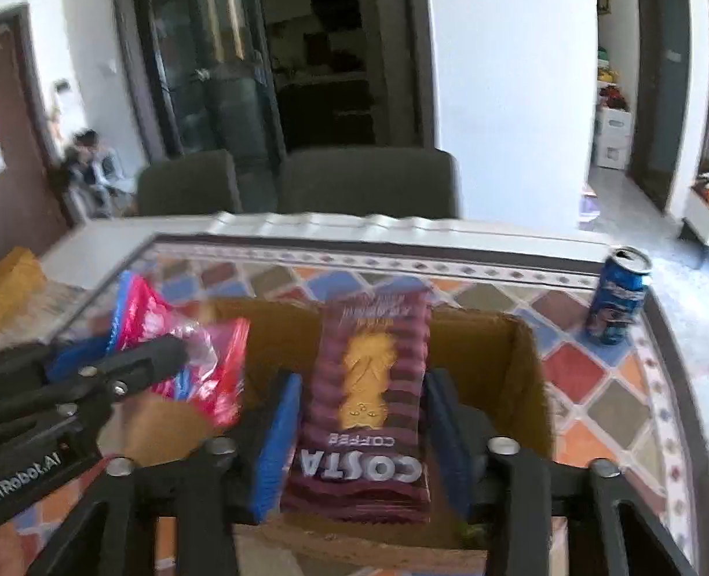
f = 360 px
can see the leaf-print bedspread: No.
